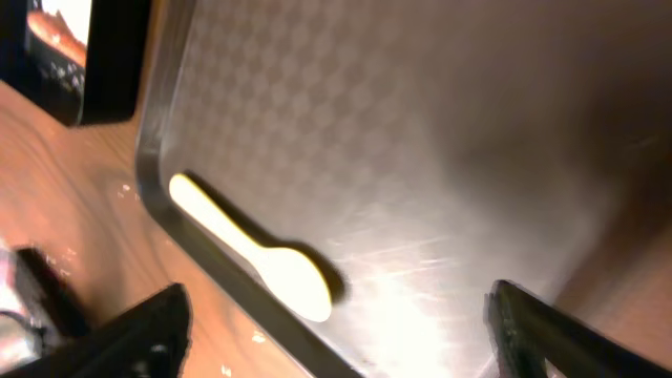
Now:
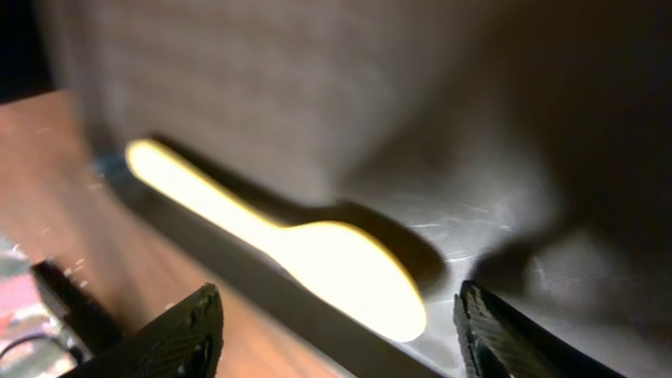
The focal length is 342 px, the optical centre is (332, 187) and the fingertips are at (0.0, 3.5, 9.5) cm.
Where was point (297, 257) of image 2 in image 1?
[269, 267]
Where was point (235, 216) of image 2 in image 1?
[235, 236]
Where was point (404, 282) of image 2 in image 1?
[324, 290]
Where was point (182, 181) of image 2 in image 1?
[203, 208]
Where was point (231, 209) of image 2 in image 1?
[233, 231]
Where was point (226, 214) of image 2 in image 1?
[228, 233]
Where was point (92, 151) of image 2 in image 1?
[133, 172]
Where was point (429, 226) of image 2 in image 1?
[343, 261]
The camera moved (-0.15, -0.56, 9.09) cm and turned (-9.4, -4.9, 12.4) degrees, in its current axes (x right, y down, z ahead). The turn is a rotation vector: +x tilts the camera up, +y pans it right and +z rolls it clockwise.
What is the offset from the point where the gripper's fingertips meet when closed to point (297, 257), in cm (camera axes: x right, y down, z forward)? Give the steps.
Same point in image 1: (269, 267)
Lens distortion: small
Corrected for the turn = (269, 267) rotated by (9.4, 4.9, -12.4) degrees = (312, 217)
Disparity in y = 217 - 257 = -40 px
Pixels from centre = 217 - 187 = 30 px
Depth = (focal length * move down - pixels from centre * move ahead) / disparity = (342 * (-0.56) - 30 * 9.09) / (-40) = (-191.52 - 272.7) / (-40) = -464.22 / (-40) = 11.6 cm
Right of the camera = (x - centre x) * depth / focal length = (297 - 332) * 11.6 / 342 = -1.2 cm
Down from the camera = (y - centre y) * depth / focal length = (257 - 187) * 11.6 / 342 = 2.4 cm
Offset = (right, down, depth) - fingertips = (-1.2, 2.4, 11.6) - (0.0, 3.5, 9.5) = (-1.2, -1.1, 2.1) cm
Would the fingertips close on that exact spot? no
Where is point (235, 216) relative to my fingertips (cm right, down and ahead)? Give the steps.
Same point in image 1: (235, 236)
Lens distortion: small
Corrected for the turn = (235, 236) rotated by (9.4, 4.9, -12.4) degrees = (273, 195)
Disparity in x = 273 - 235 = 38 px
Pixels from centre = 273 - 332 = -59 px
Depth = (focal length * move right - pixels from centre * move ahead) / disparity = (342 * (-0.15) - (-59) * 9.09) / 38 = (-51.3 - (-536.31)) / 38 = 485.01 / 38 = 12.8 cm
Right of the camera = (x - centre x) * depth / focal length = (235 - 332) * 12.8 / 342 = -3.6 cm
Down from the camera = (y - centre y) * depth / focal length = (216 - 187) * 12.8 / 342 = 1.1 cm
Offset = (right, down, depth) - fingertips = (-3.6, 1.1, 12.8) - (0.0, 3.5, 9.5) = (-3.6, -2.4, 3.3) cm
Would the fingertips close on that exact spot? no
